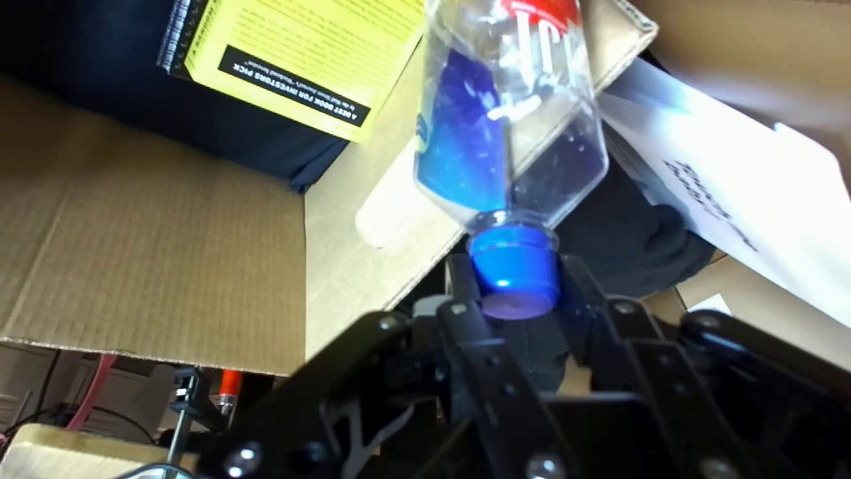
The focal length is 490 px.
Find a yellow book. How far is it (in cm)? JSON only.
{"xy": [306, 57], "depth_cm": 37.2}
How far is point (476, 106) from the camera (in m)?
0.168
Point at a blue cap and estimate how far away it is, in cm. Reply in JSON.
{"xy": [512, 255], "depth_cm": 15.3}
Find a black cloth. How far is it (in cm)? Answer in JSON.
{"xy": [87, 48], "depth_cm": 35.9}
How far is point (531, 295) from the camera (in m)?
0.150
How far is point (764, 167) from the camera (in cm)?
28.1
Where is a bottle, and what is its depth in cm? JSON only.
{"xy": [512, 161], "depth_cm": 16.3}
